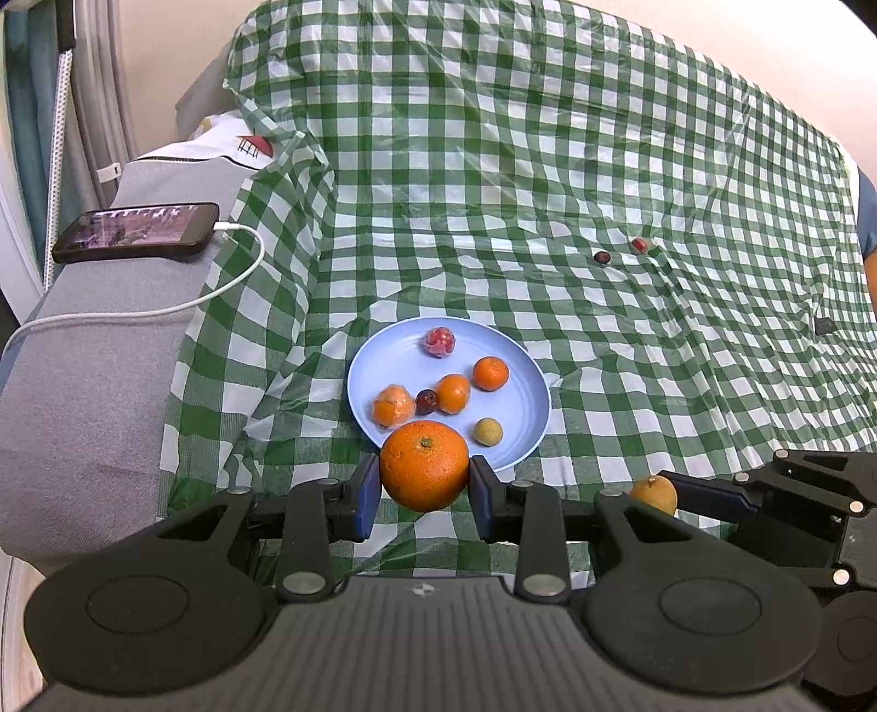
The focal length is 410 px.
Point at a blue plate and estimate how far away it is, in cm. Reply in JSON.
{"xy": [535, 433], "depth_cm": 37.6}
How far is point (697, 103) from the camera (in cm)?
58.0
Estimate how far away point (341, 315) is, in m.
0.482
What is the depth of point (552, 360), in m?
0.468
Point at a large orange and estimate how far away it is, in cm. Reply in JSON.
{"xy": [425, 471], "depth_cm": 13.9}
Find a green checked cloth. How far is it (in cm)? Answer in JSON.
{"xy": [548, 165], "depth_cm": 64.7}
